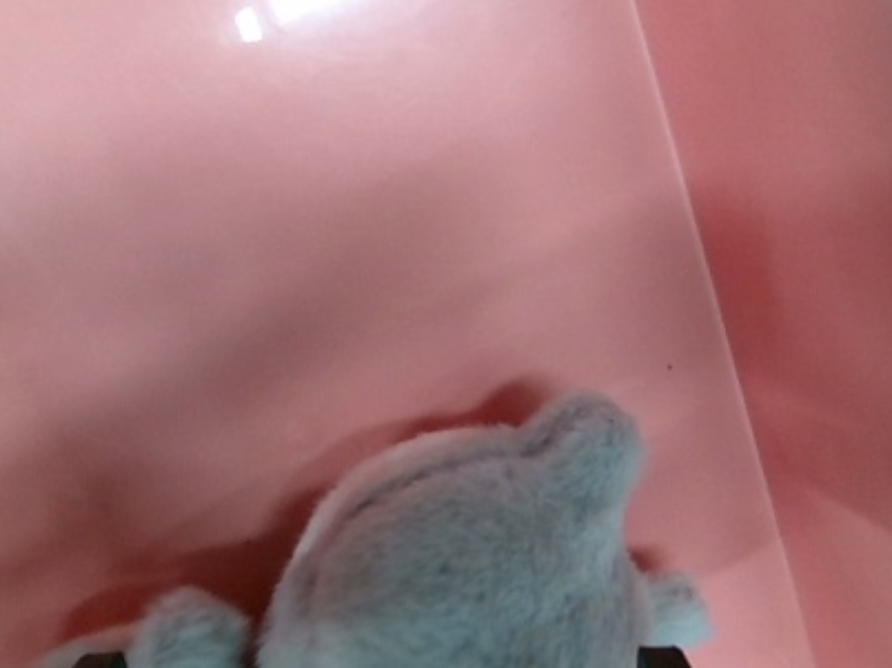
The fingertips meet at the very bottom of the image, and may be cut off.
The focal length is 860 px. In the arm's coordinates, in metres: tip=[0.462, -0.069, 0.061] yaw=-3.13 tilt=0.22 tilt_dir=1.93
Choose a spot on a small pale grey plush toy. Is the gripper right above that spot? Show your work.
Small pale grey plush toy: pixel (462, 615)
Where the gripper would land: (383, 664)
Offset right in the image ≈ 0.015 m
Offset up in the image ≈ 0.011 m
Image right, in the arm's axes = (cos(yaw), sin(yaw)) = (cos(-3.13), sin(-3.13)) = (-1.000, -0.012)
Image up, in the arm's axes = (-sin(yaw), cos(yaw)) = (0.012, -1.000)
Move = offset right × image right + offset up × image up = 0.015 × (-1.000, -0.012) + 0.011 × (0.012, -1.000) = (-0.015, -0.011) m
Goal = tip + move = (0.462, -0.069) + (-0.015, -0.011) = (0.447, -0.080) m
Distance to move = √((-0.015)² + (-0.011)²) = 0.019 m
Lined up (within 0.02 m)? 0.019 < 0.02, so yes
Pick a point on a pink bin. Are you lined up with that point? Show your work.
Pink bin: pixel (185, 160)
Where the gripper would land: (383, 664)
Offset right in the image ≈ -0.040 m
Offset up in the image ≈ 0.088 m
Image right, in the arm's axes = (cos(yaw), sin(yaw)) = (cos(-3.13), sin(-3.13)) = (-1.000, -0.012)
Image up, in the arm's axes = (-sin(yaw), cos(yaw)) = (0.012, -1.000)
Move = offset right × image right + offset up × image up = -0.040 × (-1.000, -0.012) + 0.088 × (0.012, -1.000) = (0.041, -0.088) m
Goal = tip + move = (0.462, -0.069) + (0.041, -0.088) = (0.503, -0.157) m
Distance to move = √(0.041² + (-0.088)²) = 0.097 m
Lined up (within 0.02 m)? 0.097 ≥ 0.02, so no
